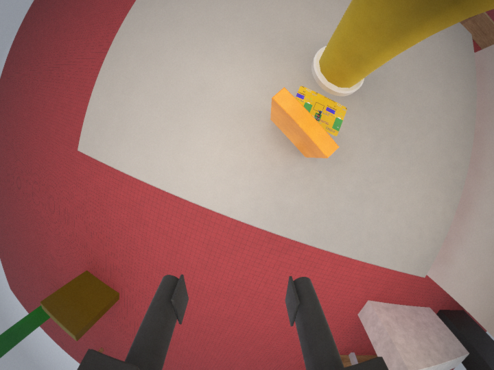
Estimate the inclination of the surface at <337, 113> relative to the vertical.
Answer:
About 90°.
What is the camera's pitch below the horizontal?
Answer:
About 80°.
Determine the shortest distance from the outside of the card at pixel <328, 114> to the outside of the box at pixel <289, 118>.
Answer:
About 1.1 cm.
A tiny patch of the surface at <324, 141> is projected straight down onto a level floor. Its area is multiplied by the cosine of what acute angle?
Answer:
About 0°.
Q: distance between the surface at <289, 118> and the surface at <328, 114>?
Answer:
About 14.0 cm.
